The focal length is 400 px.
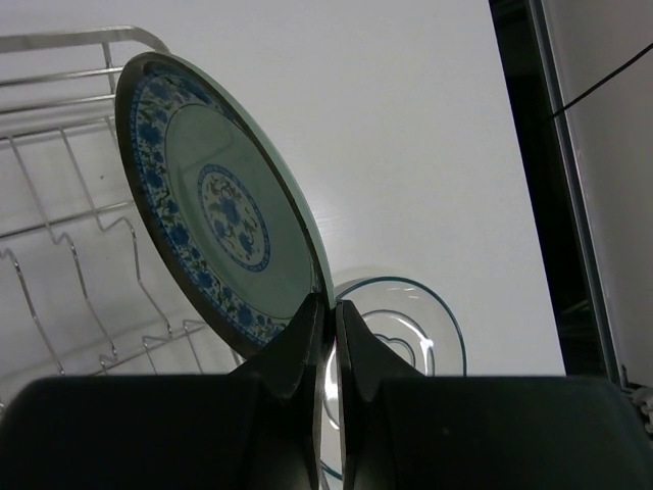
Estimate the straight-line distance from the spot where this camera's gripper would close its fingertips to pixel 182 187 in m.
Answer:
0.095

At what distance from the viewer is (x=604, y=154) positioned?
63.5 cm

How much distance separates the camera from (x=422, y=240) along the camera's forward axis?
1.444ft

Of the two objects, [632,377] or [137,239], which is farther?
[632,377]

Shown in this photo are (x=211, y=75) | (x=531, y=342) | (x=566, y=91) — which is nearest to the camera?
(x=211, y=75)

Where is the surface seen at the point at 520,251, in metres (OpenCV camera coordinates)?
(0.237, 0.002, 0.507)

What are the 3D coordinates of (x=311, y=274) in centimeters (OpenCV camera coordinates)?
(-0.9, 0.9, 15.4)

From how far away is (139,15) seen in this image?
32.5 cm

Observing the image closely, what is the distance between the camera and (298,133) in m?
0.382

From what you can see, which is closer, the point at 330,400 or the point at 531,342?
the point at 330,400

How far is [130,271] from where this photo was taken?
0.314 m

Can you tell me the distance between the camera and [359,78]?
1.362 feet

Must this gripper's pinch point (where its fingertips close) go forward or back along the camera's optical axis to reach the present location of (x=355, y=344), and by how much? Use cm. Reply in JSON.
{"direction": "back", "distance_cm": 5.1}

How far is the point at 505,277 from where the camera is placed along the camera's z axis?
0.493 meters

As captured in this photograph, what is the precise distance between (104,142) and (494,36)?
47.0 centimetres

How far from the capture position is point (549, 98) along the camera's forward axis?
2.189 ft

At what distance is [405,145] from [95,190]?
0.984 ft

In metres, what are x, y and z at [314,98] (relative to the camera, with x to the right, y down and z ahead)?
(-0.019, -0.148, 0.391)

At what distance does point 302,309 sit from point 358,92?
340 millimetres

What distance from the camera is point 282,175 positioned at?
12.7 centimetres

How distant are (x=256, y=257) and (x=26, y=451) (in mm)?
150

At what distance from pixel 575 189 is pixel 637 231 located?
0.361ft

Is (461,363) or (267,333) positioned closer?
(267,333)

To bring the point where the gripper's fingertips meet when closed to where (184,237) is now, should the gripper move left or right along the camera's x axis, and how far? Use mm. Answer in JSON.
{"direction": "left", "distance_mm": 74}

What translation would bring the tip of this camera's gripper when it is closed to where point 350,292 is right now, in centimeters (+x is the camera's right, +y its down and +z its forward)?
(1.9, 2.0, 24.6)

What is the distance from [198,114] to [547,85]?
68.4 centimetres

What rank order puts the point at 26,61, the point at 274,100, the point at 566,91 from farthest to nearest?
1. the point at 566,91
2. the point at 274,100
3. the point at 26,61
